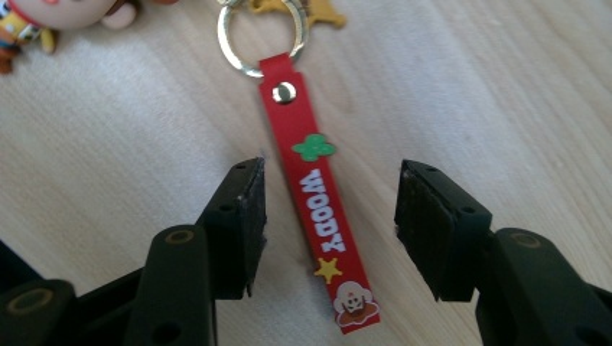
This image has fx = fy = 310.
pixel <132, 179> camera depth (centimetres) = 11.9
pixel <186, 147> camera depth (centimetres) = 11.8
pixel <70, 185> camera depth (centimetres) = 11.9
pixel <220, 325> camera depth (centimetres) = 13.5
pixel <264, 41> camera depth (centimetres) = 11.2
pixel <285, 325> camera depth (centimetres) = 13.7
